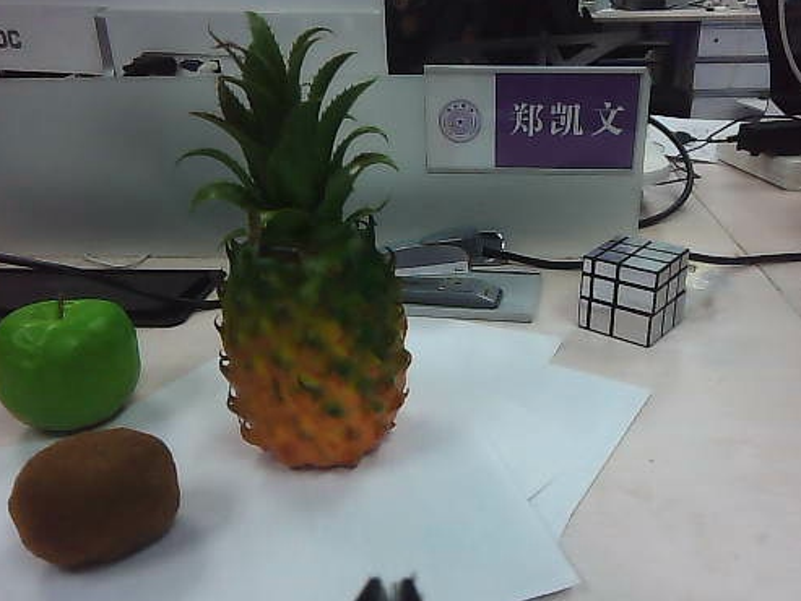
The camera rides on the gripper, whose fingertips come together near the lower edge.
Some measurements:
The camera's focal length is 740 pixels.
I'm trying to aim at the white paper sheet located at x=238, y=596 — tell me the sideways and up/down shift. Report lengths in meters. Leave out the unit. Positive means left and up. (+0.088, -0.193)
Checking: how far is the white paper sheet located at x=238, y=596 from my camera right now? Report lengths in meters. Leave out the unit. 0.318
Current distance from fingertips to the apple? Report lengths in meters. Leave out the unit. 0.371
